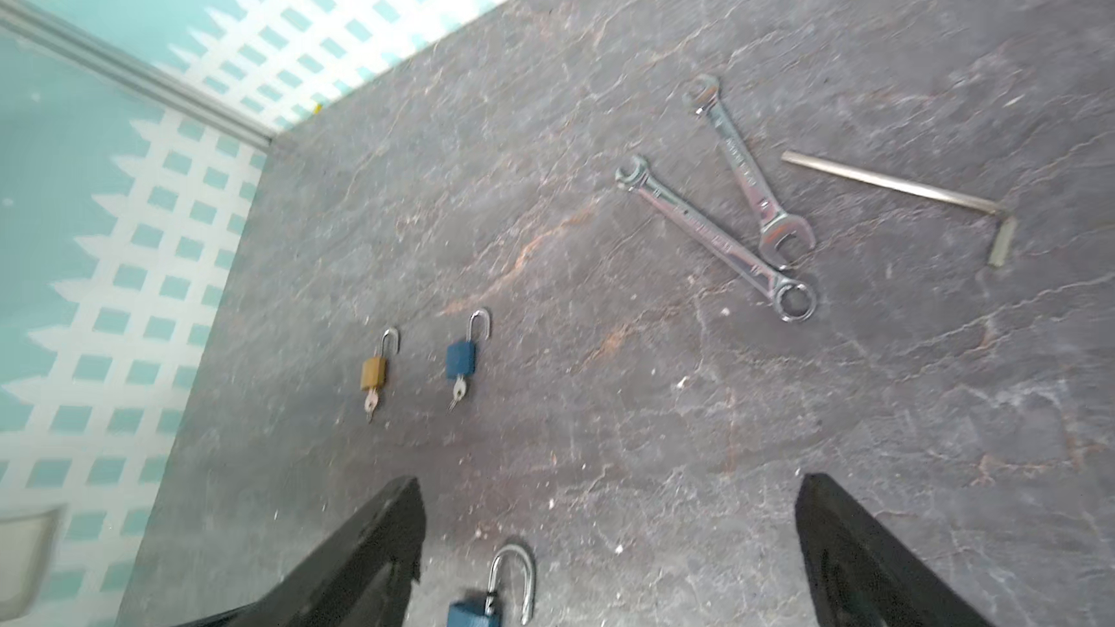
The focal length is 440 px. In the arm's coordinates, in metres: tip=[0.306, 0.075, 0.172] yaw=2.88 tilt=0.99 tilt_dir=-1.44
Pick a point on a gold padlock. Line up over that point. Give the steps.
Gold padlock: at (374, 373)
Spot straight below the gripper: (764, 483)
Error right in the image ~ -0.330 m
Error up in the image ~ 0.080 m
Image right, in the arm's axes = (cos(yaw), sin(yaw)) = (cos(2.88), sin(2.88)) = (-0.966, 0.259)
Image up, in the arm's axes = (-sin(yaw), cos(yaw)) = (-0.259, -0.966)
Move = error right * image right + error up * image up = -0.330 * (-0.966, 0.259) + 0.080 * (-0.259, -0.966) = (0.298, -0.163) m
New position = tip + move = (0.306, 0.075) + (0.298, -0.163) = (0.604, -0.088) m
Length of the move = sqrt(0.298**2 + (-0.163)**2) = 0.340 m
Lined up to begin with (within 0.02 m)? 0.340 >= 0.02, so no
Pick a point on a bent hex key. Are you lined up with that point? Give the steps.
Bent hex key: at (896, 184)
Spot straight below the gripper: (764, 483)
Error right in the image ~ 0.090 m
Error up in the image ~ 0.136 m
Image right, in the arm's axes = (cos(yaw), sin(yaw)) = (cos(2.88), sin(2.88)) = (-0.966, 0.259)
Image up, in the arm's axes = (-sin(yaw), cos(yaw)) = (-0.259, -0.966)
Move = error right * image right + error up * image up = 0.090 * (-0.966, 0.259) + 0.136 * (-0.259, -0.966) = (-0.122, -0.108) m
New position = tip + move = (0.306, 0.075) + (-0.122, -0.108) = (0.184, -0.033) m
Length of the move = sqrt((-0.122)**2 + (-0.108)**2) = 0.163 m
Lined up (within 0.02 m)? 0.163 >= 0.02, so no
